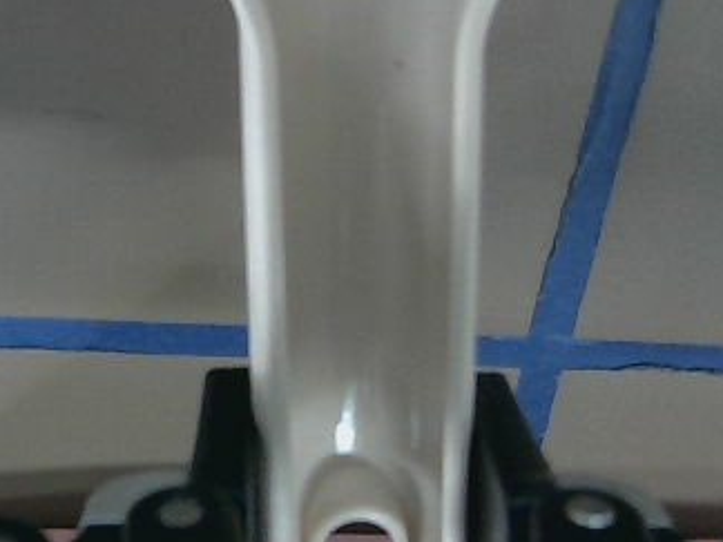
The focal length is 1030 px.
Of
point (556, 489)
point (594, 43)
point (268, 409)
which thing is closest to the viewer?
point (556, 489)

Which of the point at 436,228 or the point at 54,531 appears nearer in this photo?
the point at 436,228

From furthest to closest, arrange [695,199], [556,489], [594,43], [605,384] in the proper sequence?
[605,384] > [695,199] > [594,43] > [556,489]

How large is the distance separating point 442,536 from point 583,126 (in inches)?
4.03

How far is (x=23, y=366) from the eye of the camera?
23.0cm

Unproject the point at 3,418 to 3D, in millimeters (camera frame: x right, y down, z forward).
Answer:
(-83, 34, 237)

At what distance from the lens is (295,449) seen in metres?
0.15

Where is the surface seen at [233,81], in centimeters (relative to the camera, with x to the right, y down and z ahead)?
(-2.6, -3.8, 20.3)

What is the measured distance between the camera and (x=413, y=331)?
0.499 feet

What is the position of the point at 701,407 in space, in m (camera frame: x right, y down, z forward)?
(0.082, 0.033, 0.259)

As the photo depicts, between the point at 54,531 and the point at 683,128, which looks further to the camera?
the point at 54,531

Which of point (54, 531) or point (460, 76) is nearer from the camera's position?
point (460, 76)

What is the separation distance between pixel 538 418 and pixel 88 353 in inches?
4.24

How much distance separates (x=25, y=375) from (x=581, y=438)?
0.438 ft

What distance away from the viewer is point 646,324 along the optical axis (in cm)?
24.5

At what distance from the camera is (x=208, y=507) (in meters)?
0.11

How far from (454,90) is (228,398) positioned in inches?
2.13

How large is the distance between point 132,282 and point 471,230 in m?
0.10

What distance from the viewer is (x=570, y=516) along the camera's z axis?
11.1 cm

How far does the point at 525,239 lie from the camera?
229 mm

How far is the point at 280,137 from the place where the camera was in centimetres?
14.6

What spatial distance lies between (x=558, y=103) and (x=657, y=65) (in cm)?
2.1

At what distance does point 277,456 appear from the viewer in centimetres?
14.6
